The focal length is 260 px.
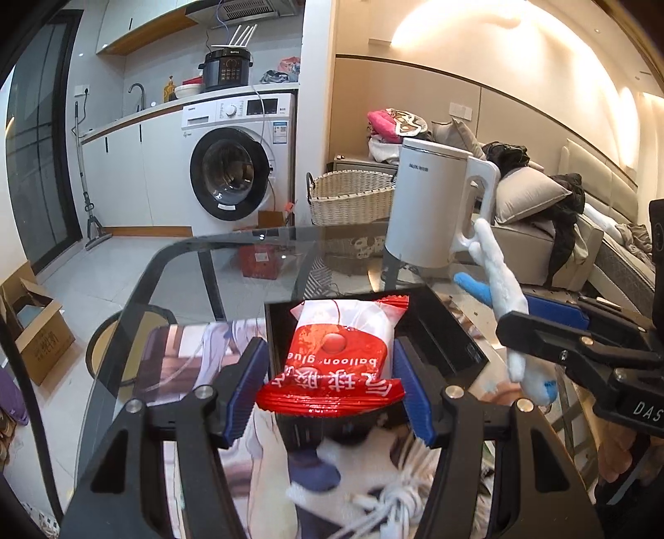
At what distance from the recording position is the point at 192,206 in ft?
4.210

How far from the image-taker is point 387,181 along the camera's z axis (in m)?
1.268

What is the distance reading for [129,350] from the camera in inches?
9.57

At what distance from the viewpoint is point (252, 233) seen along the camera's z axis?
544 millimetres

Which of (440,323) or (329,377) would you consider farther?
(440,323)

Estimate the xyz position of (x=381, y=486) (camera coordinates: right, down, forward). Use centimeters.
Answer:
(3.7, 15.7, 13.9)

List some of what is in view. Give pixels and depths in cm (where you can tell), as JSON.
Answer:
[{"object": "glass tabletop", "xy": [233, 265]}, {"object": "washing machine", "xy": [237, 166], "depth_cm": 126.8}, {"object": "wicker basket", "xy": [349, 199], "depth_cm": 94.0}, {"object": "white plush toy", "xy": [498, 286], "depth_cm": 12.0}, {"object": "black box", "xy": [448, 344], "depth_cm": 23.1}, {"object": "red-and-white packet", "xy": [338, 357], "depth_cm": 10.0}]

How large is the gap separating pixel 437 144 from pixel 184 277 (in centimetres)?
49.4

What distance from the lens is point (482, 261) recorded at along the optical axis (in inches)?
5.56

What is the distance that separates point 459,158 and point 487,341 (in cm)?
28.7

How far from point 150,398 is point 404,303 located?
0.866 ft

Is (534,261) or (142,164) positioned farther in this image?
(142,164)

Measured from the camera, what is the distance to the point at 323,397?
3.61 inches

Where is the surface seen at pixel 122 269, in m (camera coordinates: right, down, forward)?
(-1.261, -0.036, 1.162)

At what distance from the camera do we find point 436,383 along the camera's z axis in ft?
0.264

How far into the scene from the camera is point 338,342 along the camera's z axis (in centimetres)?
10.7

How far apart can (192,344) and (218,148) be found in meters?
1.152

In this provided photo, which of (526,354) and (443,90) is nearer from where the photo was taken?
(526,354)
